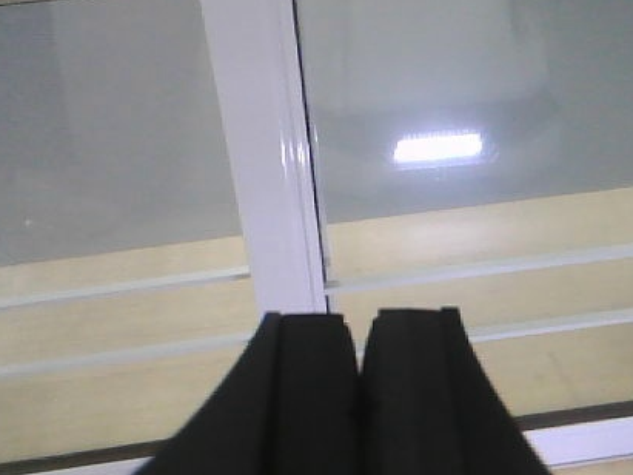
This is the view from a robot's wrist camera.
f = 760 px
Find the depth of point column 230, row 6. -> About 24.0 in.
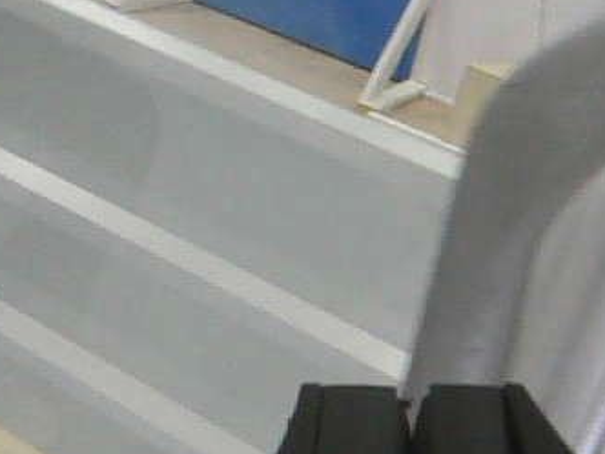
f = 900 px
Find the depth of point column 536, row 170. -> About 6.8 in.
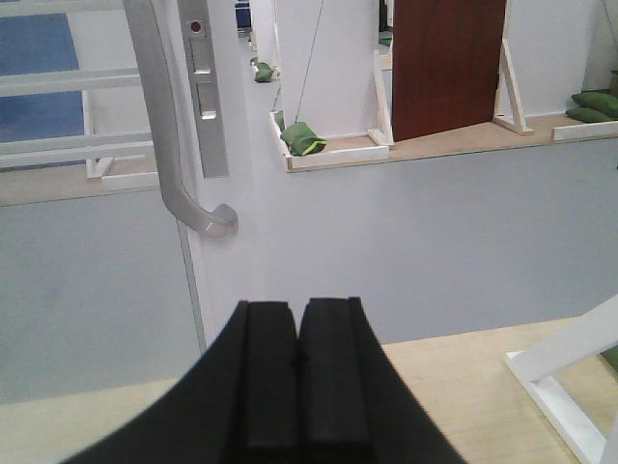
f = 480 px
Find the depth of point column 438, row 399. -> About 48.3 in.
